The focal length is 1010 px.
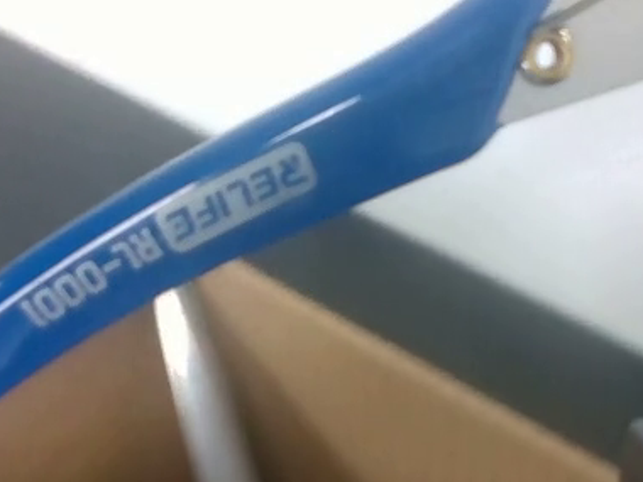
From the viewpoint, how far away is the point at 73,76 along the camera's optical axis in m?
0.545

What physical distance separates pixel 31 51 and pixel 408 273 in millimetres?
265

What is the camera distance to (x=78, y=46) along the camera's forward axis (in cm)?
55.5

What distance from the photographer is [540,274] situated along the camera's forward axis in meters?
0.420

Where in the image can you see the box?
(464, 481)

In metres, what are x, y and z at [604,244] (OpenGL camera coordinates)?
(0.112, -0.001, -0.400)

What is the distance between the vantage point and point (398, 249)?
43.6 centimetres

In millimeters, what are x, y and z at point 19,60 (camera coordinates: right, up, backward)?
(-161, 96, -559)

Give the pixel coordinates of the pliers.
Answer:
(242,227)

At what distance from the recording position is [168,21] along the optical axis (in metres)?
0.489

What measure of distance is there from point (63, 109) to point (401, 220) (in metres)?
0.188

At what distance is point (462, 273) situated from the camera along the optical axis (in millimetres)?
425

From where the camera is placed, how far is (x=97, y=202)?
467 mm

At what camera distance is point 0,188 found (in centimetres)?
47.9

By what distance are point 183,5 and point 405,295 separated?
0.563ft
